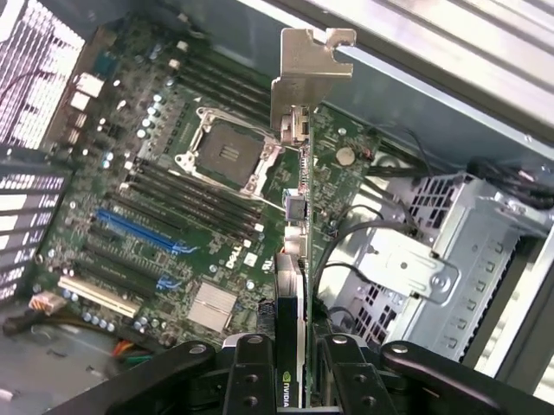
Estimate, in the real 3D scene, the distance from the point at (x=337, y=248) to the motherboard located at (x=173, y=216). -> 0.182 m
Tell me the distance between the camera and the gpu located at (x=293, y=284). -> 0.139 m
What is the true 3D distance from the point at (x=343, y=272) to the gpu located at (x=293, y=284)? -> 0.263 m
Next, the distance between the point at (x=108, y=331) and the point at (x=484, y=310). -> 0.378 m
